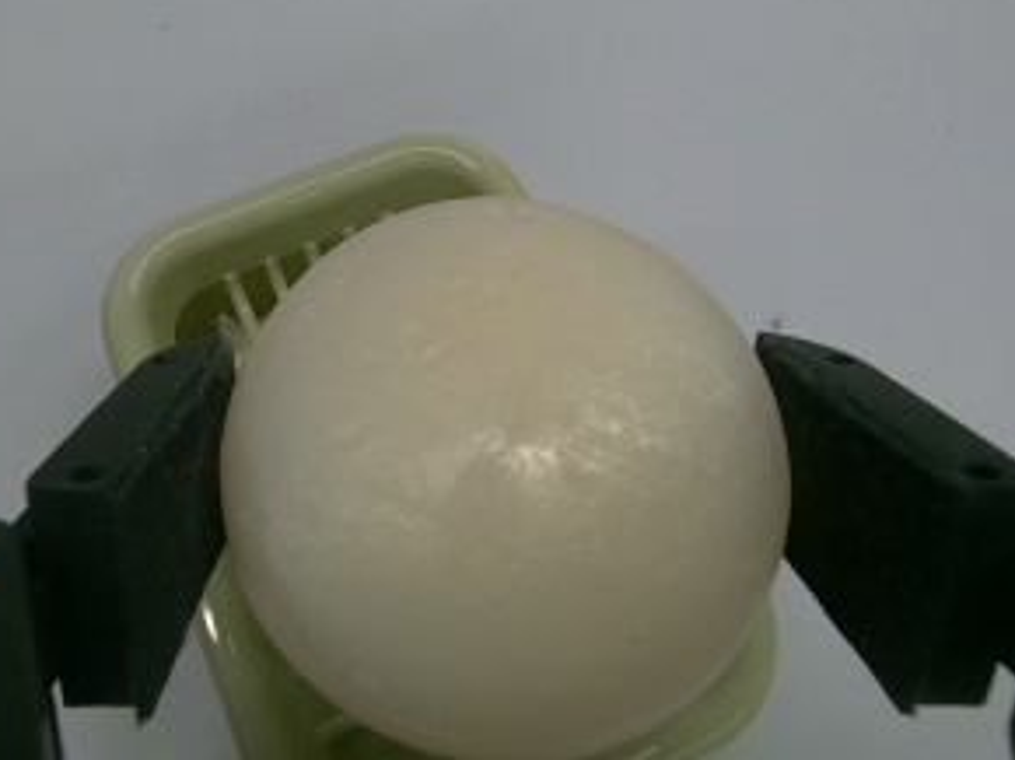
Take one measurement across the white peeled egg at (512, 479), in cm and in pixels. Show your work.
True size ≈ 6.0 cm
Edges: (225, 479), (785, 479)
Size in pixels = 785 − 225 = 560 px
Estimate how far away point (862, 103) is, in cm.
20.0
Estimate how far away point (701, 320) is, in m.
0.08
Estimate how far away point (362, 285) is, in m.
0.08
